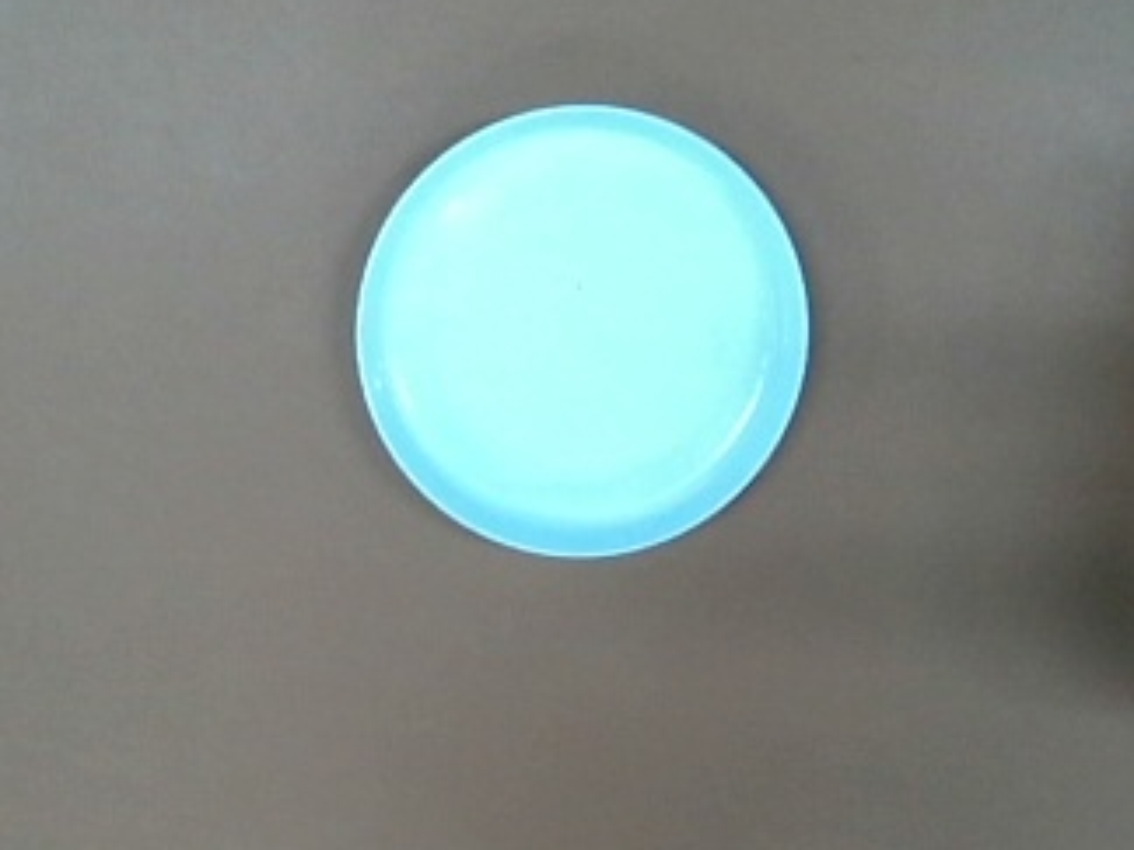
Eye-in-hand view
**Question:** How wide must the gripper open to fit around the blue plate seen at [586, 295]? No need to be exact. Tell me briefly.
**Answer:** My estimate is 185mm.

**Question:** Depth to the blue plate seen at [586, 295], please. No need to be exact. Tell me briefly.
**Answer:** About 565mm from the camera.

